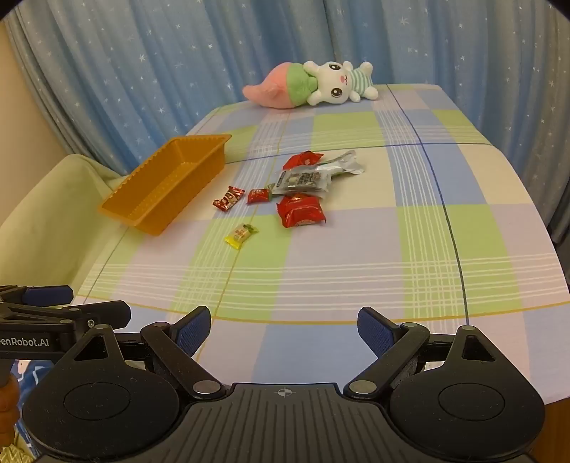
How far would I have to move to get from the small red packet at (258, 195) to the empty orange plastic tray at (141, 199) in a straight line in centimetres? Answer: about 32.2 cm
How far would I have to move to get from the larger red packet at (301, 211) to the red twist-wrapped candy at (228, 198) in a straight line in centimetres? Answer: about 15.1 cm
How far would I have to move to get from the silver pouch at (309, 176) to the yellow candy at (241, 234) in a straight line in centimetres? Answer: about 13.5 cm
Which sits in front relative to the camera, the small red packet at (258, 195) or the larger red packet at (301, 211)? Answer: the larger red packet
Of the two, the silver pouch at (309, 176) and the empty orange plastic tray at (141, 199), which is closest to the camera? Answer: the silver pouch
